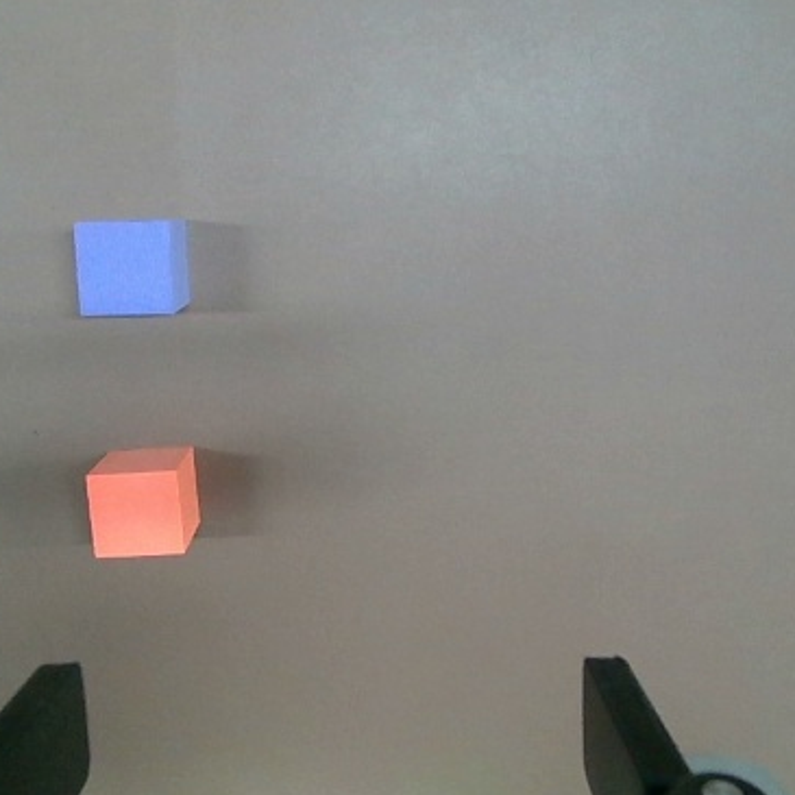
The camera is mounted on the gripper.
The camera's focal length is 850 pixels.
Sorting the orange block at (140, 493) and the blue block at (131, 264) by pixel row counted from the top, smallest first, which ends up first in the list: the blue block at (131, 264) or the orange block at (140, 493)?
the blue block
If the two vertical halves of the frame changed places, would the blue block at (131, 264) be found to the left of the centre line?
no
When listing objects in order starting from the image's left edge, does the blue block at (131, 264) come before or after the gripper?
before
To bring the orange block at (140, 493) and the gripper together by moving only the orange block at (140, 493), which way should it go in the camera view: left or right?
right
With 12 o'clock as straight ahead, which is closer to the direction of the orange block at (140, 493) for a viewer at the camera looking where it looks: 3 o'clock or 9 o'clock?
9 o'clock
